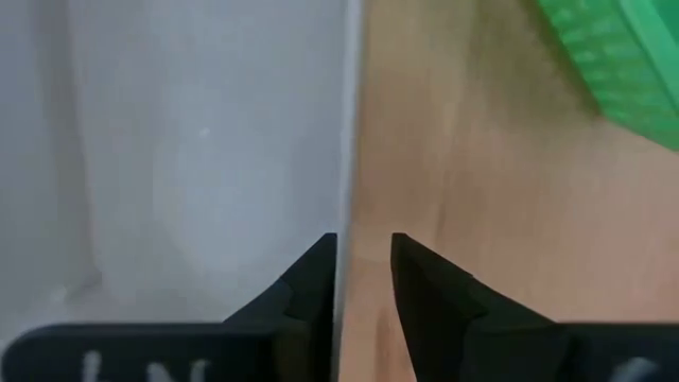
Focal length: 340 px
Operator: How do I reposition the tool tip sideways and up or down so it's aimed at the green basket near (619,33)?
Robot: In the wrist camera view, aligning the jaws with the green basket takes a move of 2.3 inches to the right and 2.4 inches up.
